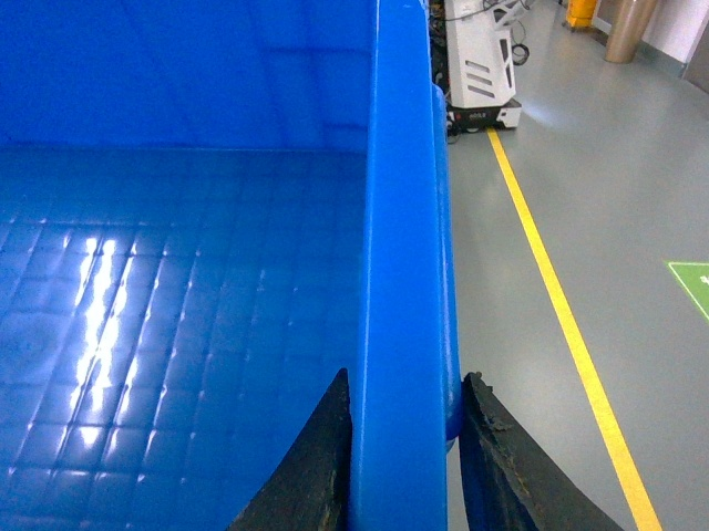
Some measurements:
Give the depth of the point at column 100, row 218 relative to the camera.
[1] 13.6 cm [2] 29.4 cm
2

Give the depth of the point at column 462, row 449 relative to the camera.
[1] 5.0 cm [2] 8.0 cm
2

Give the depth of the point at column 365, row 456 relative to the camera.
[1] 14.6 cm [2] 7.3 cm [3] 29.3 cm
2

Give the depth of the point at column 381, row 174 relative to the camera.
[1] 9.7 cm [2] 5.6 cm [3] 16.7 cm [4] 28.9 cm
1

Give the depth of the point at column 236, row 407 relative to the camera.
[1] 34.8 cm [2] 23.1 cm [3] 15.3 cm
2

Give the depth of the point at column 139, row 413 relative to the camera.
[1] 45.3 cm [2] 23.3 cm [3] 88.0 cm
2

